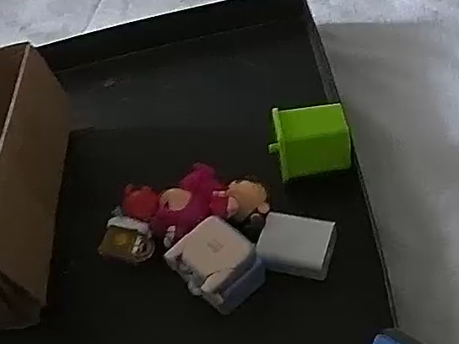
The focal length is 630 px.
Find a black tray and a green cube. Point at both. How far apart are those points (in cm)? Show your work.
Black tray: pixel (170, 90), depth ≈ 54.8 cm
Green cube: pixel (310, 144), depth ≈ 41.6 cm
Difference across the image ≈ 10.8 cm
Depth difference = 54.8 - 41.6 = 13.2 cm
Total distance = √(difference across the image² + depth difference²) = √(10.8² + 13.2²) = 17.1 cm
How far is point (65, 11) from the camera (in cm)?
71.1
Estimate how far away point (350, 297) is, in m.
0.381
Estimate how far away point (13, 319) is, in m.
0.412
